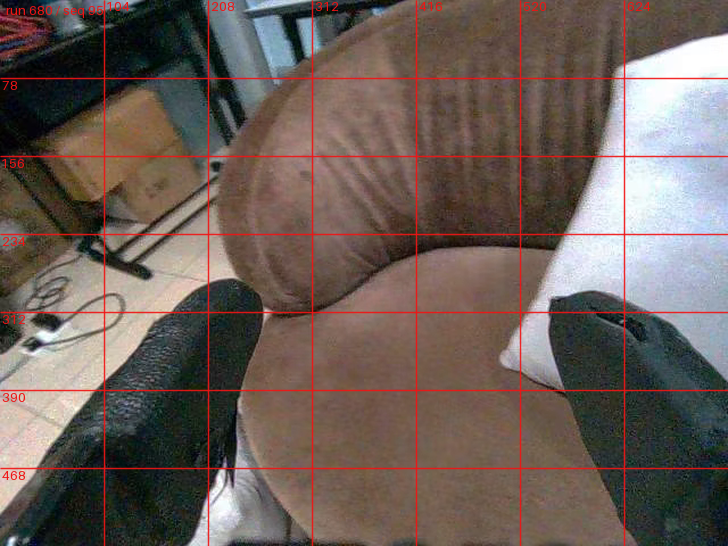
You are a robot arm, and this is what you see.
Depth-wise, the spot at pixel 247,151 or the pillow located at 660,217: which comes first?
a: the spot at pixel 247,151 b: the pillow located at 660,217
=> b
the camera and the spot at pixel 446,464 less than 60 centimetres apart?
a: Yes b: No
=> a
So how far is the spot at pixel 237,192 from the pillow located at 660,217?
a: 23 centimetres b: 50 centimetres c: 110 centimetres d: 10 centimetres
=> b
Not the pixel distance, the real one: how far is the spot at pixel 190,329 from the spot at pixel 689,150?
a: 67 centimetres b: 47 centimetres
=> b
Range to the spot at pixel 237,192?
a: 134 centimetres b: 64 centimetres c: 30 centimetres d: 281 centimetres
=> b
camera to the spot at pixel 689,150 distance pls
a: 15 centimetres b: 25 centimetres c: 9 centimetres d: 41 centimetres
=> d
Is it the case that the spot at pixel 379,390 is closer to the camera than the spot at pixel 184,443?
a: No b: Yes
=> a
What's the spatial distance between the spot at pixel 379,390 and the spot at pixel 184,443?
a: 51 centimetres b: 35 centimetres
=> a
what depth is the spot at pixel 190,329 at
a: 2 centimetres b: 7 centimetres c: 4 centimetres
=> b
